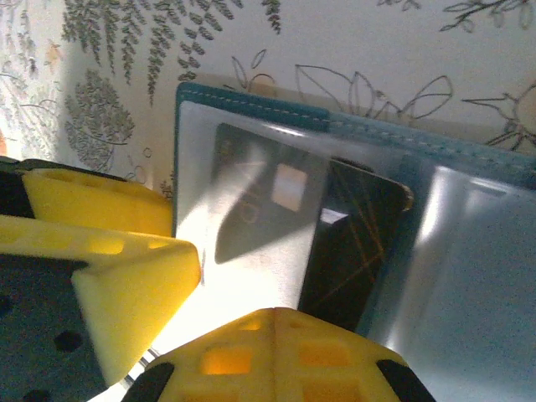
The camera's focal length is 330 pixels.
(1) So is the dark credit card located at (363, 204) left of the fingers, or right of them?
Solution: Right.
